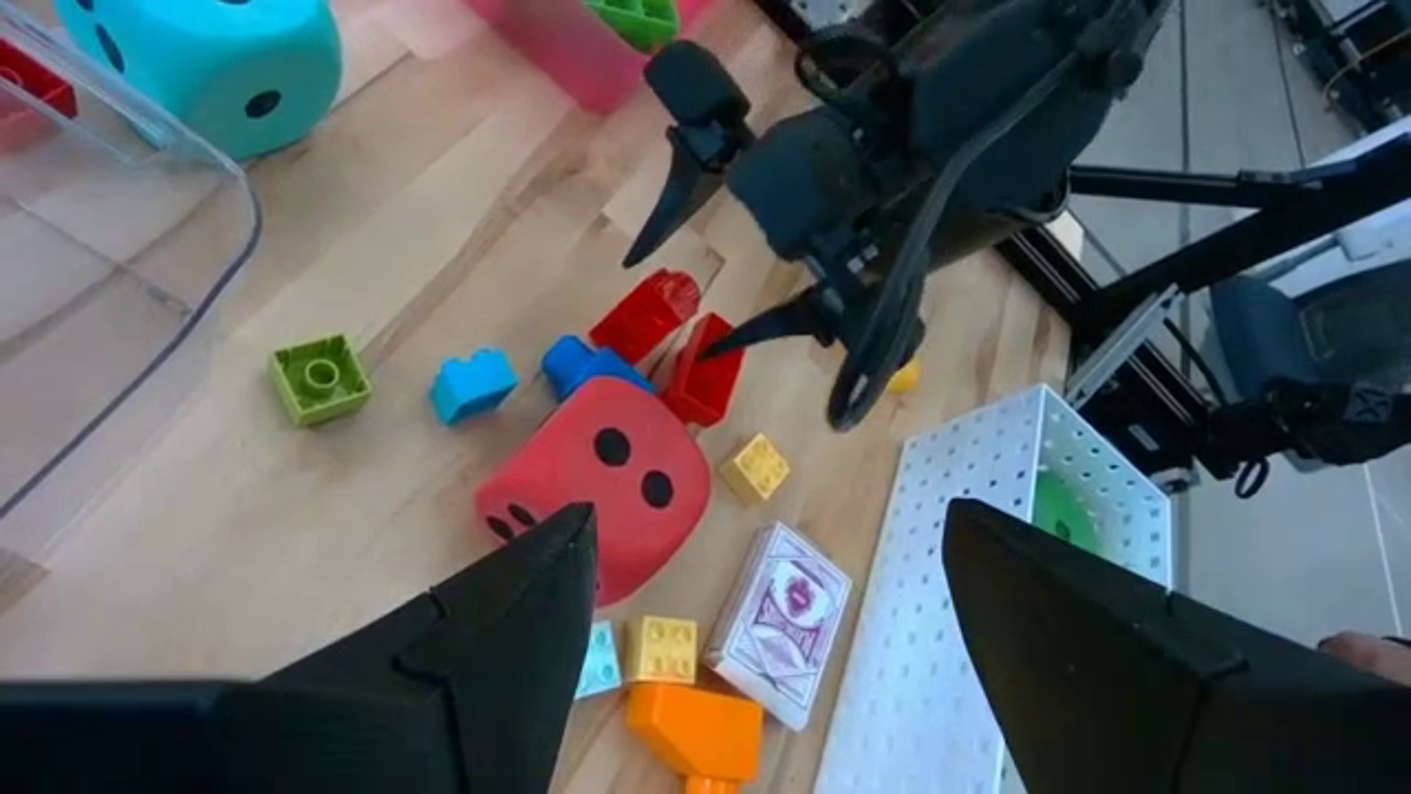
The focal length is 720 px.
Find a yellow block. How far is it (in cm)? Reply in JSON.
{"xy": [658, 636], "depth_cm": 36.1}
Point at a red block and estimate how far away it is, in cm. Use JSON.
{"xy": [658, 305], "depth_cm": 38.7}
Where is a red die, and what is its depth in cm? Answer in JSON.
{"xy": [609, 455], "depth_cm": 31.2}
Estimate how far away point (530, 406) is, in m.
0.39
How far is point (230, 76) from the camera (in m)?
0.29
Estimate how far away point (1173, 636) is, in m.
0.07
